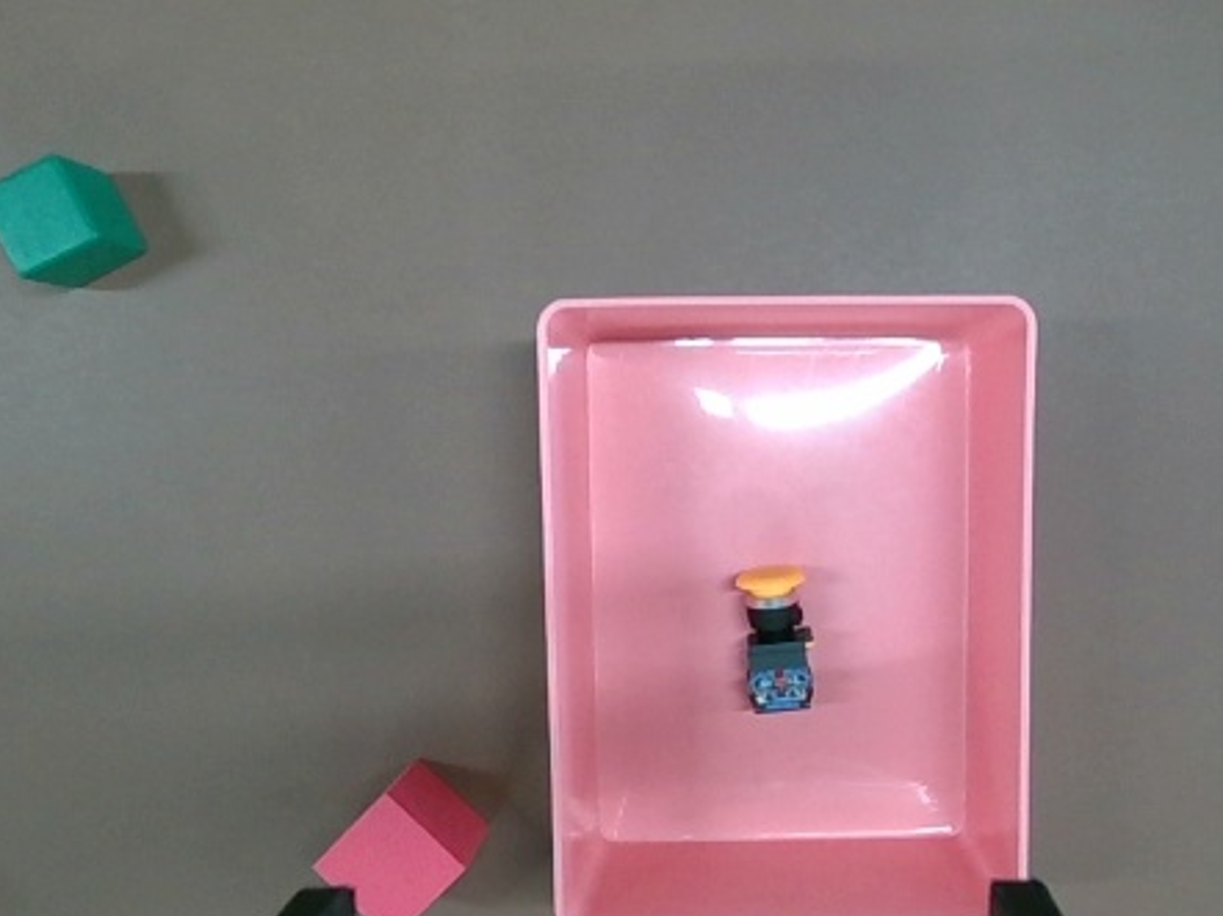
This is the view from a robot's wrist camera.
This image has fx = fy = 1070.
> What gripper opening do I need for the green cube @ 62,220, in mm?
The green cube @ 62,220: about 69 mm.
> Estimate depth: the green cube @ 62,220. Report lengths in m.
Somewhere near 0.553 m.
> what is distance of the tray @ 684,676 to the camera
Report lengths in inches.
It's about 24.7 in away.
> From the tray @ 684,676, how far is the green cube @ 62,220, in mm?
They're about 412 mm apart.
